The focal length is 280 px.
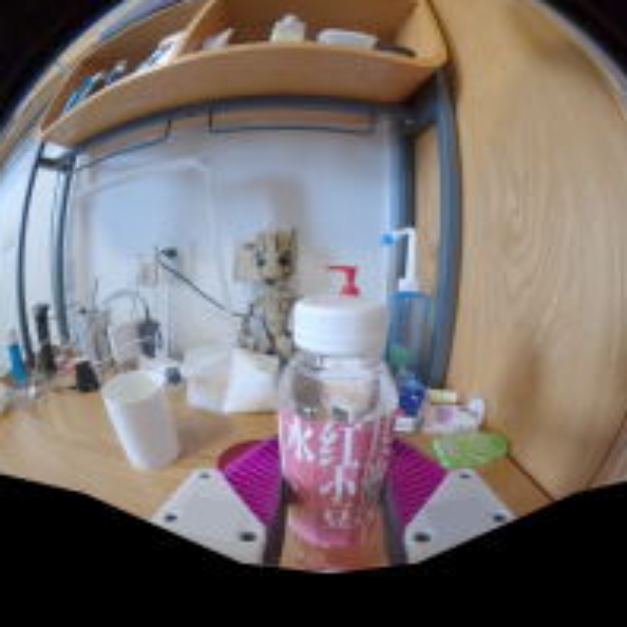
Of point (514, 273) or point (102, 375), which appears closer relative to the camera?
point (514, 273)

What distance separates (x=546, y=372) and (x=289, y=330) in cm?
36.2

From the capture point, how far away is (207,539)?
0.056m

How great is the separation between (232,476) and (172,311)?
20.47 inches

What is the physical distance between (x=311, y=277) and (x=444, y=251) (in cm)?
27.5

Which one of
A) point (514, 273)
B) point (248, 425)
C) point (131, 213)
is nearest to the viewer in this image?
point (514, 273)

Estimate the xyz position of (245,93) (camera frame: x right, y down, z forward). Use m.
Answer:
(-0.123, -0.375, 0.345)

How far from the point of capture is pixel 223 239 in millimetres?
524

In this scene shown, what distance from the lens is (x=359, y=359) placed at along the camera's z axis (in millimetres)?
96

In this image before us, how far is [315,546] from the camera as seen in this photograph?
0.105 metres

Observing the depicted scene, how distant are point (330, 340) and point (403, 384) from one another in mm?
325

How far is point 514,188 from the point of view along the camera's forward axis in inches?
9.14

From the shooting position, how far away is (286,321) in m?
0.432

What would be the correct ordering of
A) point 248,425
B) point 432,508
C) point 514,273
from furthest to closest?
point 248,425
point 514,273
point 432,508

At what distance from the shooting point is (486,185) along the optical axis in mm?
285

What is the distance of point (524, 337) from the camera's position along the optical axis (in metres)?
0.238

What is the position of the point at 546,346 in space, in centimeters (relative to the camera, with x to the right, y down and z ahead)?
(23.3, 3.2, 20.3)

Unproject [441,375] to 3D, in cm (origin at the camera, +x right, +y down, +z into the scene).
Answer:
(20.1, 9.7, 39.6)

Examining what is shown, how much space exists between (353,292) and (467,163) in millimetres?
264

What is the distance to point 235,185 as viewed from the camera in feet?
1.653

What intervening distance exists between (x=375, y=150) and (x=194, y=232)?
41.5cm

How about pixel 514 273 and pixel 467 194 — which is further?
pixel 467 194

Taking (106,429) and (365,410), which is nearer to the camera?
(365,410)
